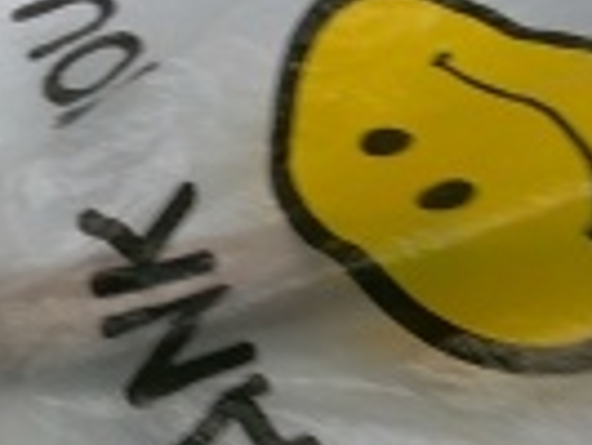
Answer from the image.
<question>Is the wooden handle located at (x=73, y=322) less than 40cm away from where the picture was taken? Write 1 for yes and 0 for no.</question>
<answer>1</answer>
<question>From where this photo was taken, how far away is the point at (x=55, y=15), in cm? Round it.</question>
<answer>28cm</answer>
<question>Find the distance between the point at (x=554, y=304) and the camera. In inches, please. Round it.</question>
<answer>8in</answer>
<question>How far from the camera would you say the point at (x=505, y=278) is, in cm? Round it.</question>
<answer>21cm</answer>
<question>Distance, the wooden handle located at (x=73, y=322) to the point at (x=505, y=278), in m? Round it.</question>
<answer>0.09m</answer>
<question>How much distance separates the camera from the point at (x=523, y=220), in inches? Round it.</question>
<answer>8in</answer>
